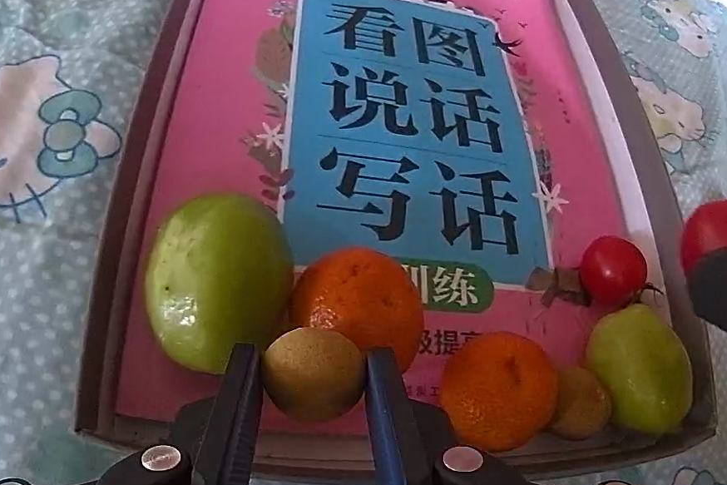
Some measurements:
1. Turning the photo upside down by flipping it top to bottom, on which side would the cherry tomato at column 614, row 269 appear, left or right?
right
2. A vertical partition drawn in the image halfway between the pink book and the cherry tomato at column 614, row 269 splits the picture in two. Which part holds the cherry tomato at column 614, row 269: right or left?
right
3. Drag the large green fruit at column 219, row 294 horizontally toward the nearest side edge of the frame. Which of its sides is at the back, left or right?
right
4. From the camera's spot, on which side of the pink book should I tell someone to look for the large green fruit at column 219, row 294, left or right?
left
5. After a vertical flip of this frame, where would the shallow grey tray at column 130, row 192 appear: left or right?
left
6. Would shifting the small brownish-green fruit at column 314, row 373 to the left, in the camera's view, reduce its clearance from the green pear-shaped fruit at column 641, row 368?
no
